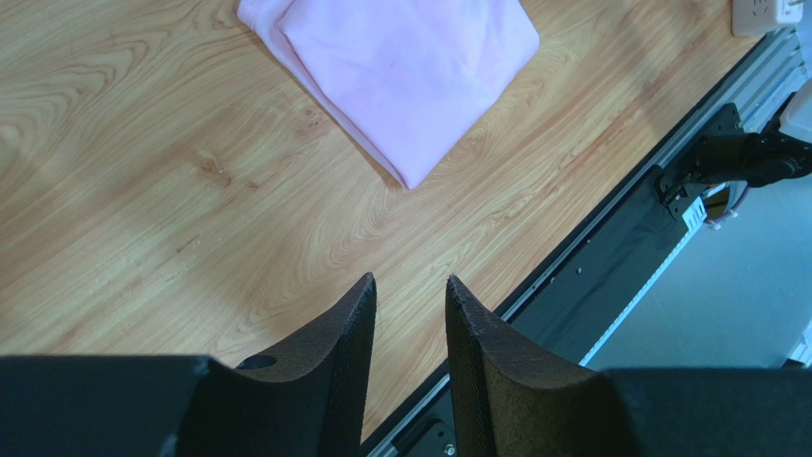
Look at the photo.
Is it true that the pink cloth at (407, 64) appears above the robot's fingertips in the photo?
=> Yes.
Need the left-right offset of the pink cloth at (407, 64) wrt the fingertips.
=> Left 0.5 centimeters.
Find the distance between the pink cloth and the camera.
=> 36.3 centimeters.
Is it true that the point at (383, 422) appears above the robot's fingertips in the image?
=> No.
